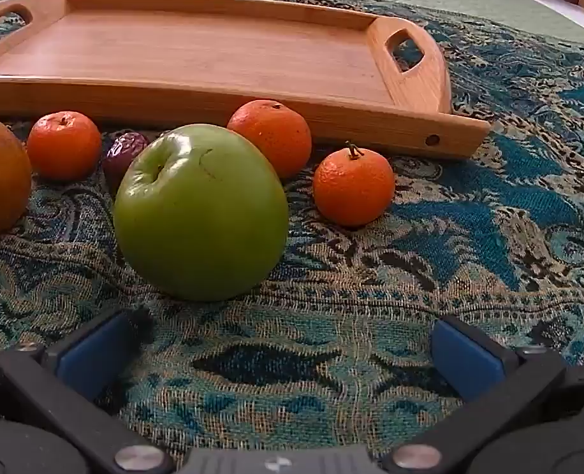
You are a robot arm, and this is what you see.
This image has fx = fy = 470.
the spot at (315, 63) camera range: 33.1 cm
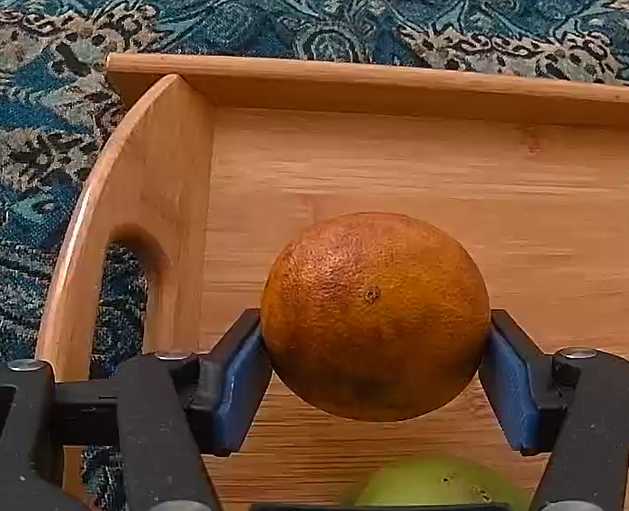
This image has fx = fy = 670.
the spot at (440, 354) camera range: 12.6 cm
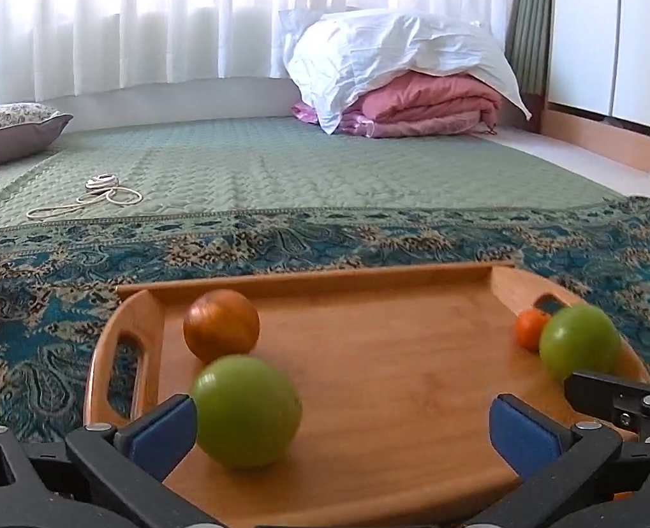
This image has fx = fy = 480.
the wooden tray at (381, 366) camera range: 32.1 cm
